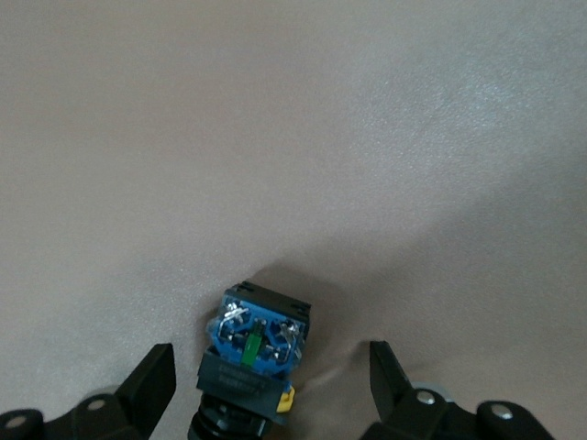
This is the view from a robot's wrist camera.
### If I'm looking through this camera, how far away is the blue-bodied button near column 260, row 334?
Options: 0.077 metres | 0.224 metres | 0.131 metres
0.131 metres

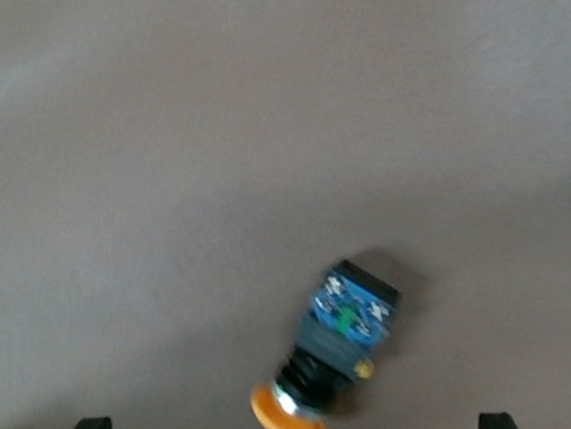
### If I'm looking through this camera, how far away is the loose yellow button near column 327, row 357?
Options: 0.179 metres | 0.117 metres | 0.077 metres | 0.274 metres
0.274 metres

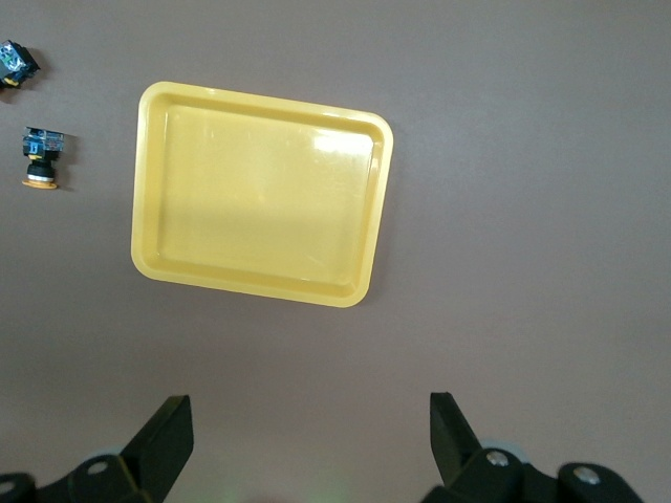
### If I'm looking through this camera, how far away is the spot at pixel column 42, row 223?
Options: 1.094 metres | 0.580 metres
0.580 metres

